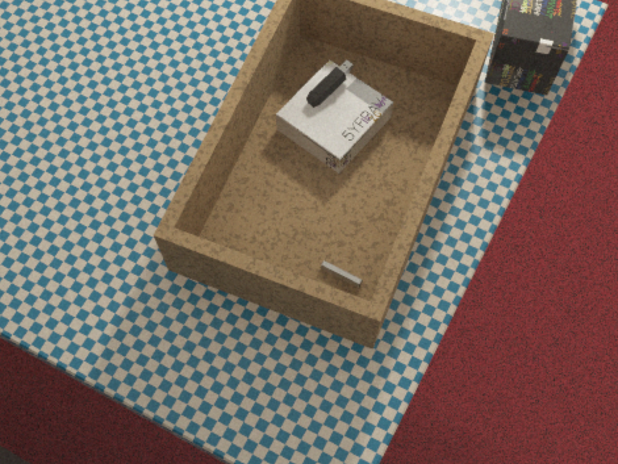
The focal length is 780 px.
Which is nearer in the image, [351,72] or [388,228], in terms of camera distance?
[388,228]

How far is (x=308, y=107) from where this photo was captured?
2.473ft

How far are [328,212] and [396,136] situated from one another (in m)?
0.106

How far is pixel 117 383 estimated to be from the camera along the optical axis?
668 millimetres

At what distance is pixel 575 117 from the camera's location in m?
1.597

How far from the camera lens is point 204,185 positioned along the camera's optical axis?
27.16 inches

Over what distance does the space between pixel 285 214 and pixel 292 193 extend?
0.023 metres

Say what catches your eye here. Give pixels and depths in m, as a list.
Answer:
- plug (329,84): 0.746 m
- box (537,13): 0.747 m

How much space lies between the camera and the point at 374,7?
0.747m

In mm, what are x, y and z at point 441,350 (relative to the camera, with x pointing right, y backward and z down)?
(235, -1388, 211)

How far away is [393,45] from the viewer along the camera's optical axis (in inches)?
30.75

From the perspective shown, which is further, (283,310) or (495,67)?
(495,67)

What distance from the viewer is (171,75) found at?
0.806 m

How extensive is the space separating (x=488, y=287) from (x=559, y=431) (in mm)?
283

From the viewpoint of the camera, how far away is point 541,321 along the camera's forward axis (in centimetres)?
141.2

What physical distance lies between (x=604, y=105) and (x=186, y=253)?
121.1 cm

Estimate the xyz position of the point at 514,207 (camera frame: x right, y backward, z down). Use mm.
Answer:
(392, -1511, -47)
